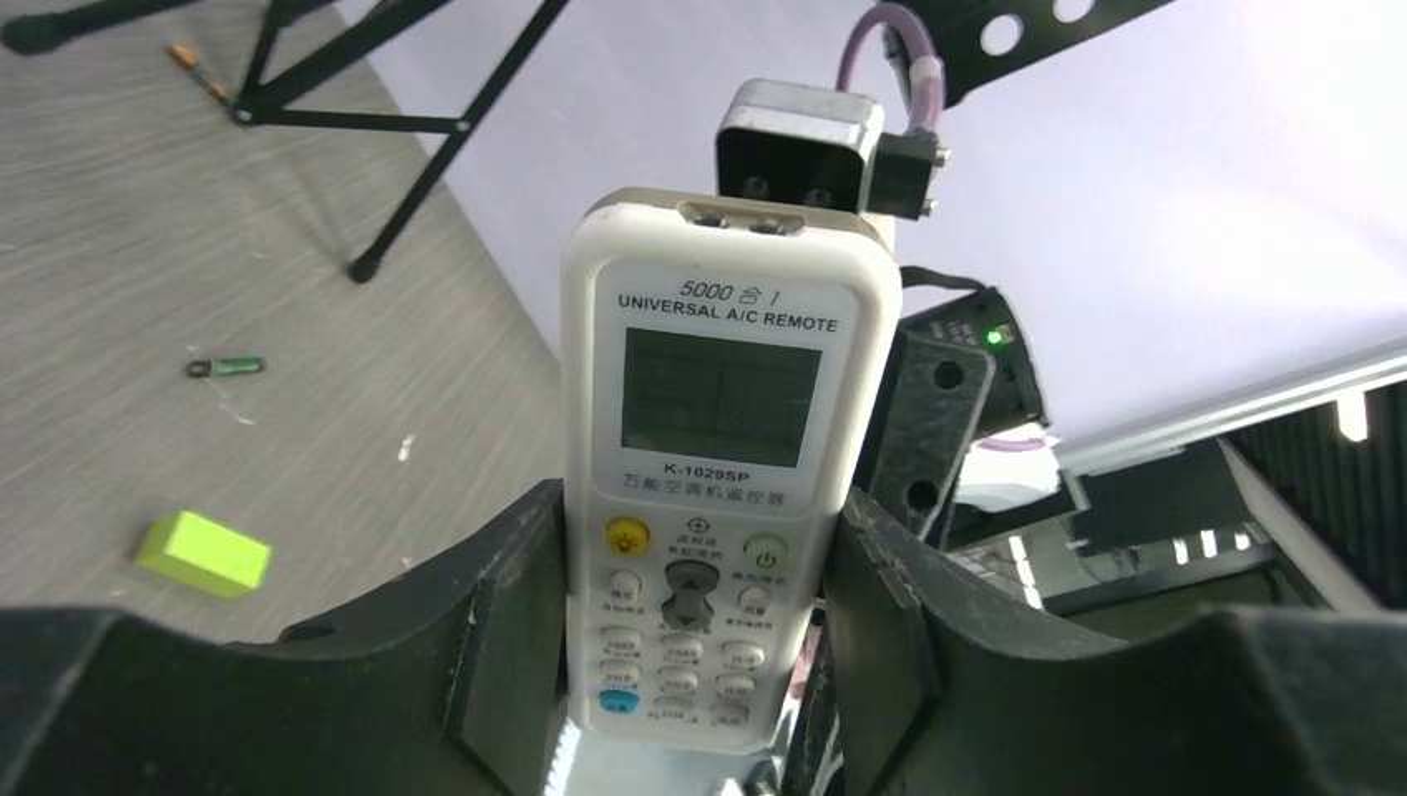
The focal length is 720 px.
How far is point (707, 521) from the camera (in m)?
0.124
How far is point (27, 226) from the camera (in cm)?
36.0
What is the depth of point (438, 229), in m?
0.700
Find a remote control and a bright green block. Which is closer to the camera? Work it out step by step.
Remote control: pixel (730, 294), depth ≈ 10.0 cm
Bright green block: pixel (208, 556), depth ≈ 36.0 cm
Compare the depths: 10.0 < 36.0
Answer: remote control
